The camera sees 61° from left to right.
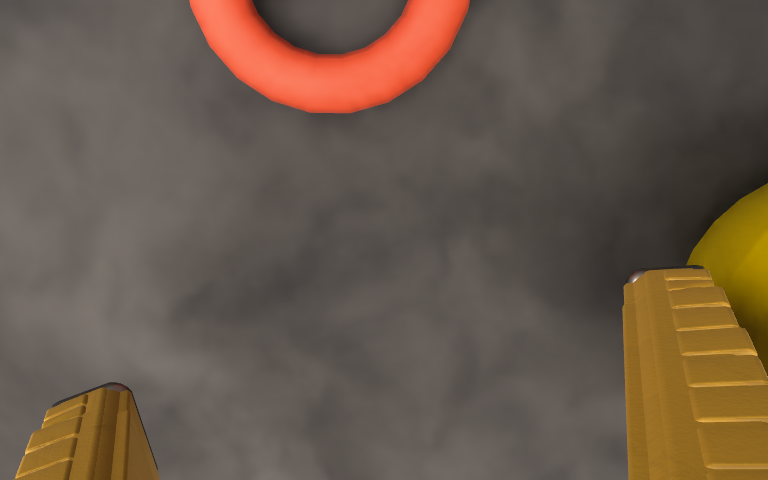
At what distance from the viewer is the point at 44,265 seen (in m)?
0.199

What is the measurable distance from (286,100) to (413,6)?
0.137 ft

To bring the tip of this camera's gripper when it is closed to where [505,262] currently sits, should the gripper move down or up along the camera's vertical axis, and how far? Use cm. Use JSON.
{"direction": "up", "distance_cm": 2.8}

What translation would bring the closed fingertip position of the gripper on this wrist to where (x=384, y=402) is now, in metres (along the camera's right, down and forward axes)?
(0.000, 0.018, 0.046)

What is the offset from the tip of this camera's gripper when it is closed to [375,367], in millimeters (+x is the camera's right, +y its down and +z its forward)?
(-3, 6, 43)

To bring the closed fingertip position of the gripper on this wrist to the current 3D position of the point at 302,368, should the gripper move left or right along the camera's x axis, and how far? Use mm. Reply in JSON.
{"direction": "left", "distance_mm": 26}

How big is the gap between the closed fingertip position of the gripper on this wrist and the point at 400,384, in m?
0.047

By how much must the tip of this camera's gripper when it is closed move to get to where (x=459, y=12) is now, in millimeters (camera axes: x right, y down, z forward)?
(20, -94, 7)

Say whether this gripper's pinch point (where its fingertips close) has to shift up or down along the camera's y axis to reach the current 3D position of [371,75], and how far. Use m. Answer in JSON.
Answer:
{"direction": "up", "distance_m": 0.078}

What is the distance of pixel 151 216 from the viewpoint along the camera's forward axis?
196mm

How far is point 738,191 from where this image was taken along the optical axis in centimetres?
19.7

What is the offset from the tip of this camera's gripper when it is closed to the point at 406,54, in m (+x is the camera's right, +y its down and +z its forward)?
(0.006, -0.083, 0.007)

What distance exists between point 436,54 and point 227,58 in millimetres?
56

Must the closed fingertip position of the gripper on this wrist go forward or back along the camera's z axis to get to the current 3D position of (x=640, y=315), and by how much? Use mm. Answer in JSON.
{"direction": "back", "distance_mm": 31}

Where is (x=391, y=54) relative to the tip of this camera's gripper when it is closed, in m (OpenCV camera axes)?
(0.002, -0.083, 0.007)

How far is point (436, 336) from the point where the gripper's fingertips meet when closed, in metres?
0.045

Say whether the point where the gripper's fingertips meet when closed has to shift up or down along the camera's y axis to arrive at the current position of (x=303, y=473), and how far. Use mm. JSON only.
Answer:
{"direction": "down", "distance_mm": 43}

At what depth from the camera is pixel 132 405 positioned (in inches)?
6.13

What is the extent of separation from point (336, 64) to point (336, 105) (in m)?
0.011

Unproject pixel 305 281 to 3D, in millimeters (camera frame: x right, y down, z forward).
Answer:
(-24, 13, 202)
